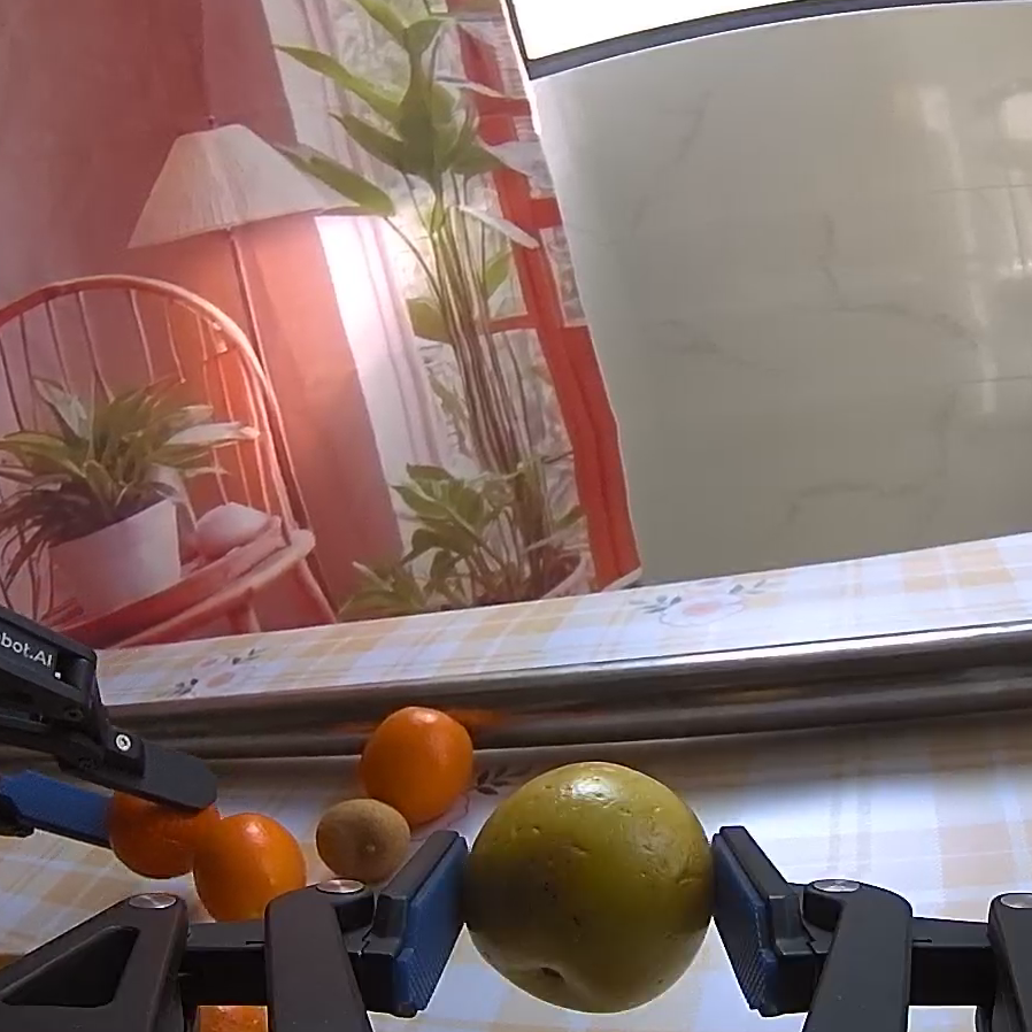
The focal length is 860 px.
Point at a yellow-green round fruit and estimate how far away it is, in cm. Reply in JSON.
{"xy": [586, 883], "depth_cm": 11.6}
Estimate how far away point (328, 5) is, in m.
0.778
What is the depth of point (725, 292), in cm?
121.0
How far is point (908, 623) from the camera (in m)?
0.321
